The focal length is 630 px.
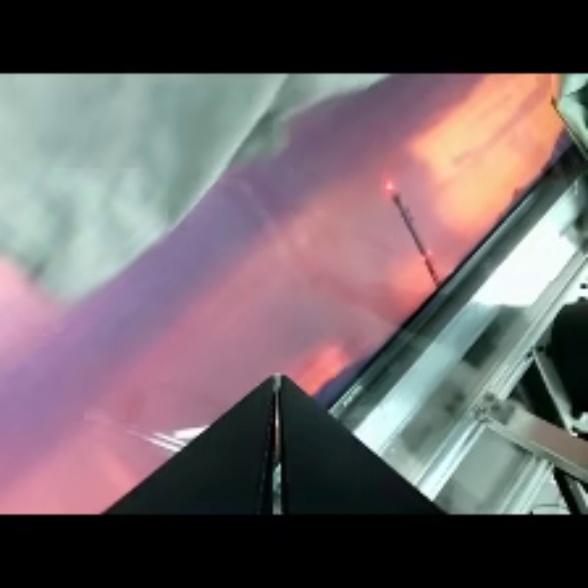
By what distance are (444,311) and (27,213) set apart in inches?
17.59

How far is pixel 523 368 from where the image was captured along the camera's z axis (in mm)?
731

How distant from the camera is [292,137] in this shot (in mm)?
564

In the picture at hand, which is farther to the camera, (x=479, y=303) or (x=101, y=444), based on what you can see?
(x=479, y=303)

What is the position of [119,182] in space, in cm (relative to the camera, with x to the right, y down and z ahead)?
(-11.4, -9.0, 46.6)

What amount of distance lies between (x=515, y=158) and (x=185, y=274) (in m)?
0.48

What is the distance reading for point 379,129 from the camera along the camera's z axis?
630 millimetres

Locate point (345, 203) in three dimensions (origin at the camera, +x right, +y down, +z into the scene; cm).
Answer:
(6.8, -9.6, 60.3)

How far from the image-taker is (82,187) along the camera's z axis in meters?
0.45

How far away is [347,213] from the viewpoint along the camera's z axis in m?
0.60

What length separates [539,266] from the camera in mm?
783

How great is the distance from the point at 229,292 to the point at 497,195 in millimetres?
395

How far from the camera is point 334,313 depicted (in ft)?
1.96

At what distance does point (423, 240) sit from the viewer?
2.202ft

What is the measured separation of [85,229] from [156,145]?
0.286 ft

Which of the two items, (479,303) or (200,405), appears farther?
(479,303)

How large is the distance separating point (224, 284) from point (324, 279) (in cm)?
11.0

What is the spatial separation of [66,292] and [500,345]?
50.4 cm

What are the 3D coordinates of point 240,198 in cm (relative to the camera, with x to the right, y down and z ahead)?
(-2.8, -8.9, 53.1)

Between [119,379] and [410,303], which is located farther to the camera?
[410,303]

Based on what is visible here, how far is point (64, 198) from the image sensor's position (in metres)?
0.44
